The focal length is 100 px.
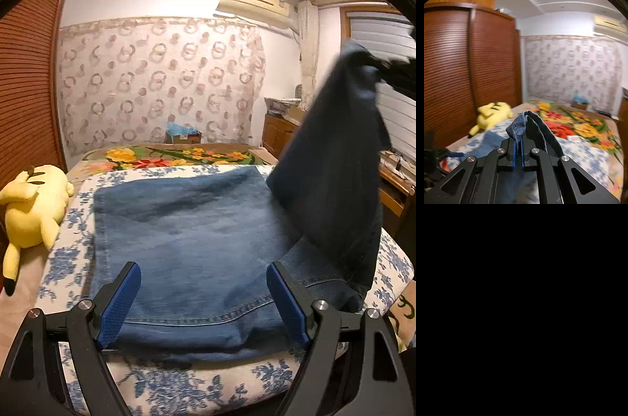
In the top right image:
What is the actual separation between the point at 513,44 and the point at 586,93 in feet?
5.520

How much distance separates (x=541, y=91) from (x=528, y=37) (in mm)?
1388

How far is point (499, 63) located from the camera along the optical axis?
1.111 meters

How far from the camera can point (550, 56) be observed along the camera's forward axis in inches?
77.72

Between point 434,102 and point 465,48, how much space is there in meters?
0.565

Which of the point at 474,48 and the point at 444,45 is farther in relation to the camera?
the point at 474,48

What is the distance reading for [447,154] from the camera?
19.4 centimetres

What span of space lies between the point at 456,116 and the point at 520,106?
2.841 feet

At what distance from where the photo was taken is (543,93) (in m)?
2.339

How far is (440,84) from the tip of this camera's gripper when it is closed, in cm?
84.4

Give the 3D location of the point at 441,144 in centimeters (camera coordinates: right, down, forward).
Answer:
(-79.1, 39.3, 61.5)

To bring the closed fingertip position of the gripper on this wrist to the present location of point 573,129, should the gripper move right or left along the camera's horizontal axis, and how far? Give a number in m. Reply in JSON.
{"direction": "right", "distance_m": 0.549}

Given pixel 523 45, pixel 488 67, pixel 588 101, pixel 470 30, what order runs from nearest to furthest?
pixel 470 30 → pixel 488 67 → pixel 588 101 → pixel 523 45

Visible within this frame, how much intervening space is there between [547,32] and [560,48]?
0.484 metres

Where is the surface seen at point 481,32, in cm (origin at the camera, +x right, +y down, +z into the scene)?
(-43.7, -74.0, 76.5)

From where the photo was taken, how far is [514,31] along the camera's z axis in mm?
1189

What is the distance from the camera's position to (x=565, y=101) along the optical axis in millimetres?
2094

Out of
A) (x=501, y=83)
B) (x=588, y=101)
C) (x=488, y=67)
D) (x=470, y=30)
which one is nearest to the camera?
(x=470, y=30)

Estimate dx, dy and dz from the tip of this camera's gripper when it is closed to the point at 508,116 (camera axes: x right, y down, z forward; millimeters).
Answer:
(-171, 113, 910)

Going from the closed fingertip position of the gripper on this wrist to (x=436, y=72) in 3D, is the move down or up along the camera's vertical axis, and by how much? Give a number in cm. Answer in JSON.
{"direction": "up", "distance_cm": 30.4}

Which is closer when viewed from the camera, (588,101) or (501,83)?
(501,83)

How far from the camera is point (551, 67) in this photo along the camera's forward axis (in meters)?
2.046

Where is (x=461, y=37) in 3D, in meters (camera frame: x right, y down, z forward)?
(-0.569, -0.614, 0.625)

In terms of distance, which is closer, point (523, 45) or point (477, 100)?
point (477, 100)

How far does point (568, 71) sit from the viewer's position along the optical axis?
6.196 ft

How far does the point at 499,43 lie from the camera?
1028 mm

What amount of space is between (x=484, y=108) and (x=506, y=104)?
27.3cm
